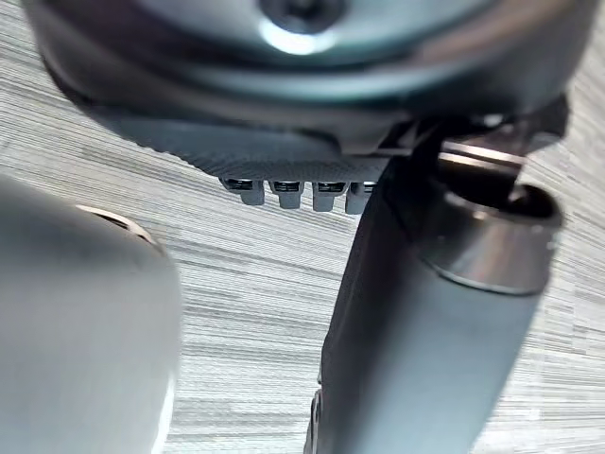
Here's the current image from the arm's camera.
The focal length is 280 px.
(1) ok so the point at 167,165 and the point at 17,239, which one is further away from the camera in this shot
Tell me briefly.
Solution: The point at 167,165 is further away.
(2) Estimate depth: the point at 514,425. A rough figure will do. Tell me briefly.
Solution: Looks like 91 cm.
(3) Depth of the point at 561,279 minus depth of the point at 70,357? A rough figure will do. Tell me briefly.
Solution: by 90 cm
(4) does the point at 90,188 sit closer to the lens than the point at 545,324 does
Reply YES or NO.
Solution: YES
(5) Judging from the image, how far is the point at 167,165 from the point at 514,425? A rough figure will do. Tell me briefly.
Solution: 126 cm or so.
